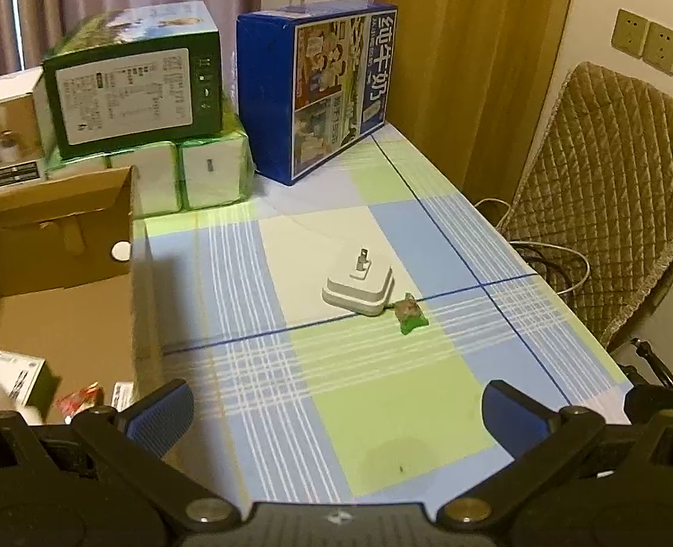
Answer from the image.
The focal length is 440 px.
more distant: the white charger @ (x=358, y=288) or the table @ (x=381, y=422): The white charger
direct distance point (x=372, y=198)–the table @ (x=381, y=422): 33.3 centimeters
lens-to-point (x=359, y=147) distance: 70.2 centimeters
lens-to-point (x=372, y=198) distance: 59.5 centimeters
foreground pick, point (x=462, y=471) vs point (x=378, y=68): Point (x=462, y=471)
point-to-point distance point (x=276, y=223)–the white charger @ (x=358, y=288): 16.4 centimeters
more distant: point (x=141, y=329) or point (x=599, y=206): Point (x=599, y=206)
